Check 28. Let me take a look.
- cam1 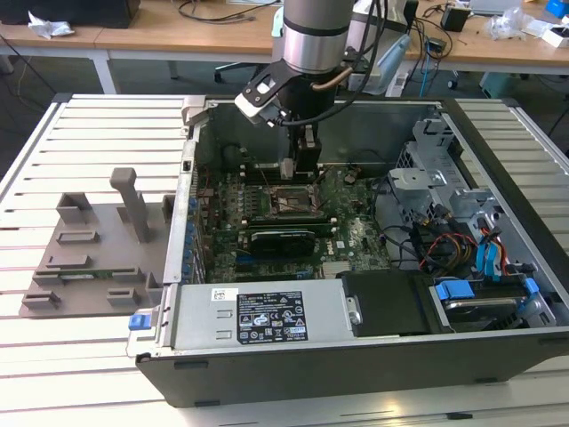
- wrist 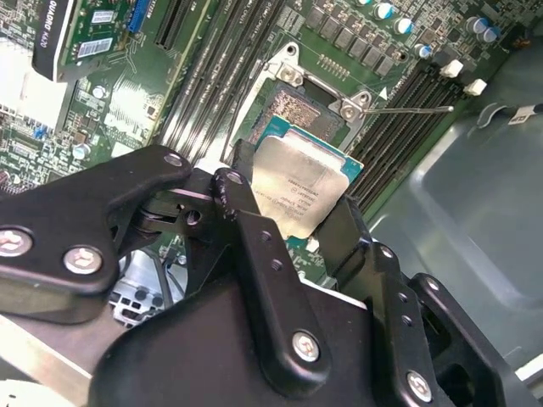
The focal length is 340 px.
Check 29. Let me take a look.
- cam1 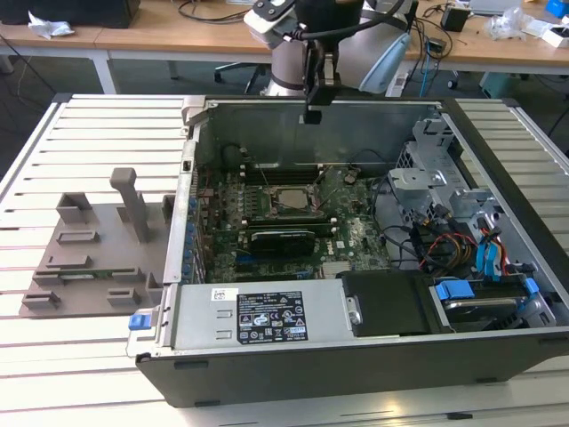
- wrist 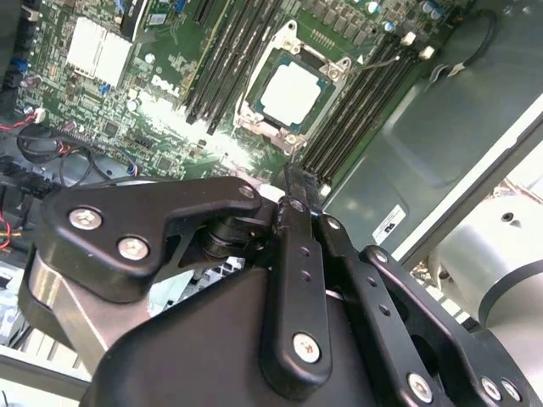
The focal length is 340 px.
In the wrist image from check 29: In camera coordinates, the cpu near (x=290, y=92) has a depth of twelve inches.
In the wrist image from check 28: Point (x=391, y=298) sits four inches from the camera.
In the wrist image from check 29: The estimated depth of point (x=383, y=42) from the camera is eleven inches.
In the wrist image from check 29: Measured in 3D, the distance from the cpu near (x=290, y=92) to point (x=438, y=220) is seven inches.
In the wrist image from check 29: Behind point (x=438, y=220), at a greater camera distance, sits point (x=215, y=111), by five inches.
